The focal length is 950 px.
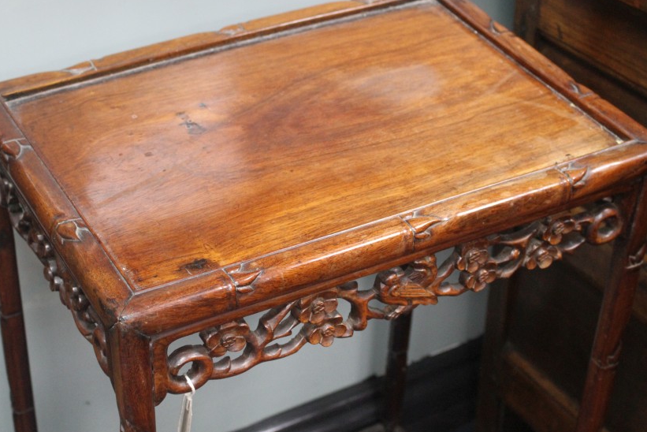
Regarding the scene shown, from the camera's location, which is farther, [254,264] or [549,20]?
[549,20]

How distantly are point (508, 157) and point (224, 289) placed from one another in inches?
12.7

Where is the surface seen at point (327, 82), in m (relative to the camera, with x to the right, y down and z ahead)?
(0.00, -0.15, 1.03)

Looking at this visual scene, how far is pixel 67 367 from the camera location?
1302mm

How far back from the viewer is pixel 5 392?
1.28 metres

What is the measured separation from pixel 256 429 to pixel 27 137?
0.75 metres

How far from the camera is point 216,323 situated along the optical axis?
79cm

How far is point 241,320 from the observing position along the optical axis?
81cm

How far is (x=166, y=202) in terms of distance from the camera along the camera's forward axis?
0.86m

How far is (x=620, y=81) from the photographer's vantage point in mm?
1145

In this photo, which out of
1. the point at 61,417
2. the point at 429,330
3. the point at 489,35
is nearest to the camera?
the point at 489,35

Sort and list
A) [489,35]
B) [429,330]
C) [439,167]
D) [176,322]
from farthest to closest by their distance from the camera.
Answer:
[429,330] > [489,35] > [439,167] > [176,322]

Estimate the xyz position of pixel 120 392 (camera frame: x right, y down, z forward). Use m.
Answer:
(-0.17, 0.15, 0.78)

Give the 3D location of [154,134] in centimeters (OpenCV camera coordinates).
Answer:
(-17, -8, 95)

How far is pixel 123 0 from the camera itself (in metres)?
1.12

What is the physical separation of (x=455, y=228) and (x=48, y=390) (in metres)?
0.72

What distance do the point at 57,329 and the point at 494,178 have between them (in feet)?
2.16

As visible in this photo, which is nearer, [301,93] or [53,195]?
[53,195]

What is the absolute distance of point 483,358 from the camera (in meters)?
1.56

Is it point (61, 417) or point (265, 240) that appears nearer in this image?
point (265, 240)

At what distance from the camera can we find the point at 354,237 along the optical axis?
2.66 feet

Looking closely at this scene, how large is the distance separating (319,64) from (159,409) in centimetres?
62

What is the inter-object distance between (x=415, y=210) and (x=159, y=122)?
29 centimetres
